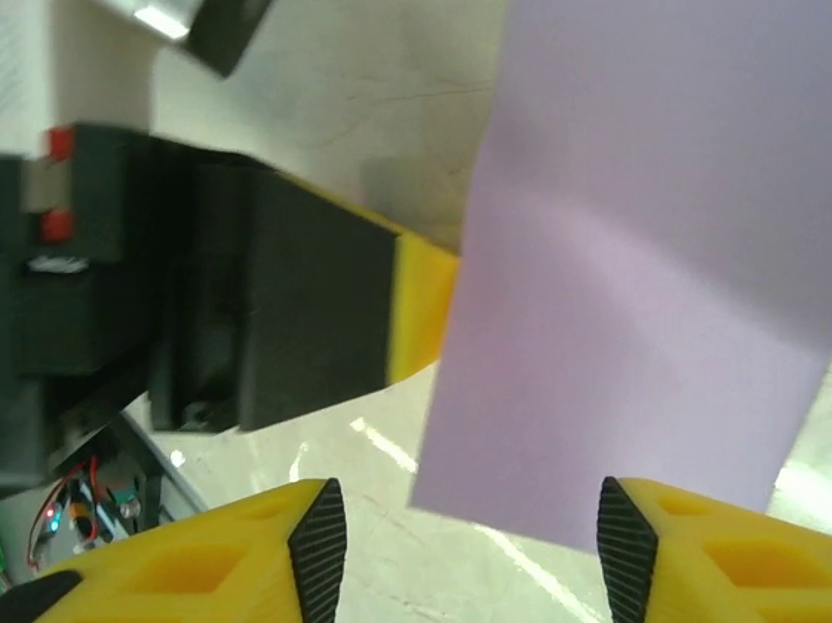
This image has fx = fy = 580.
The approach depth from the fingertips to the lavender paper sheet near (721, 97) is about 6.2cm.
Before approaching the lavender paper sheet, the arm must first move 5.4cm to the right and 5.4cm up.
